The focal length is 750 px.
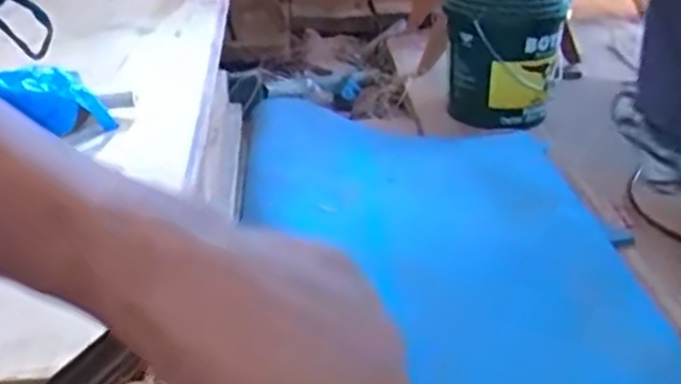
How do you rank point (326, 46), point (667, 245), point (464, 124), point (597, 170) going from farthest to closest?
1. point (326, 46)
2. point (464, 124)
3. point (597, 170)
4. point (667, 245)

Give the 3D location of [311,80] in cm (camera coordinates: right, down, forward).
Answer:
(-8.9, -33.9, 228.7)

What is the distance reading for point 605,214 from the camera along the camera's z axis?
156.3 cm

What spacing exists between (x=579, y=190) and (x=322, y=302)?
150.0 centimetres

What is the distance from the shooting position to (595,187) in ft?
5.281

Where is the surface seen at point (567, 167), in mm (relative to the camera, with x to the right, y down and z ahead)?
(517, -57, 1693)

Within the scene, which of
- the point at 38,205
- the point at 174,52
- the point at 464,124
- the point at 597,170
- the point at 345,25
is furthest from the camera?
the point at 345,25

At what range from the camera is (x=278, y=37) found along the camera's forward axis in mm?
2557

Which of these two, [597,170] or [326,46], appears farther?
[326,46]

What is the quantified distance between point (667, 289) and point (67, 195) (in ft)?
4.150

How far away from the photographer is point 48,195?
0.222m

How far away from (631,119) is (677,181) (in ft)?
0.495

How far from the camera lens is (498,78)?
180.8cm

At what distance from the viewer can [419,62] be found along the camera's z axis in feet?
7.991

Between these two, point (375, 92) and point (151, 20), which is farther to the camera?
point (375, 92)

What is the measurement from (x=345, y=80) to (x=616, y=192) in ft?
3.192

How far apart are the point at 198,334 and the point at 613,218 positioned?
146.3 cm

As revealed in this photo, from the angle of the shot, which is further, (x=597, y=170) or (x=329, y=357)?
(x=597, y=170)

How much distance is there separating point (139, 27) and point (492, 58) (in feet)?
2.879

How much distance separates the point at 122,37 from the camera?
1294mm

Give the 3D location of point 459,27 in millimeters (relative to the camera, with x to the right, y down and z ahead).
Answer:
(288, -397, 1809)

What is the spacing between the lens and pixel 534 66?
5.882 ft

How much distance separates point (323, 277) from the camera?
0.839 ft
